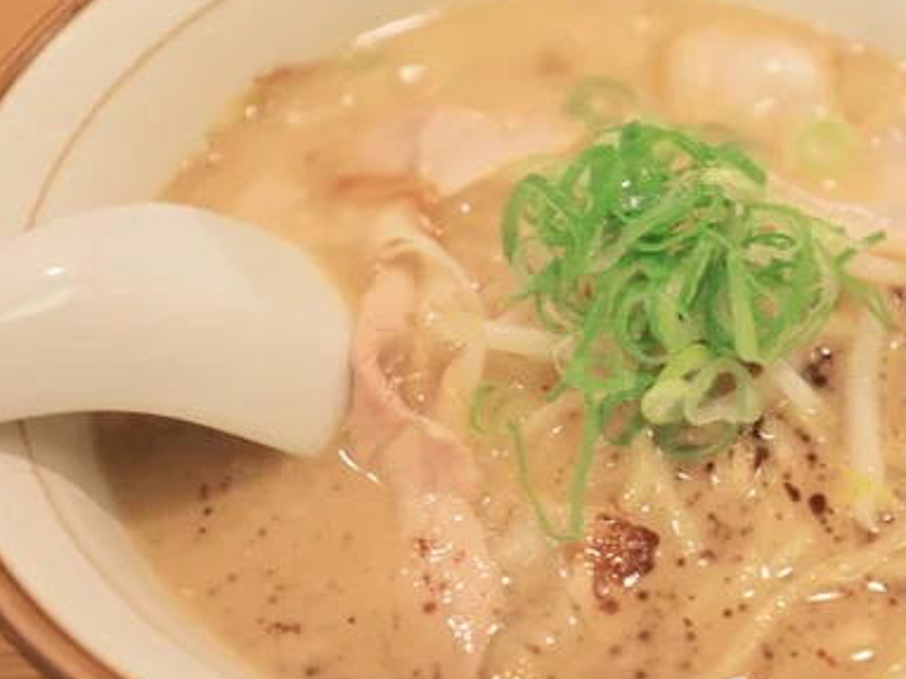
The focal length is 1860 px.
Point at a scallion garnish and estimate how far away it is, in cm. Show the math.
Position in the image: (665, 287)
Endpoints: (576, 538), (722, 145)
Span in pixels = √((722 − 576)² + (538 − 145)²) = 419 px
True span ≈ 6.5 cm
Distance = focal length × true span ÷ span in pixels = 1860 × 6.5 ÷ 419 = 28.9 cm
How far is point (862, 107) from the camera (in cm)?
34.5
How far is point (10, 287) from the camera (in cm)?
25.7
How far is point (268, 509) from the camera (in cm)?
28.9
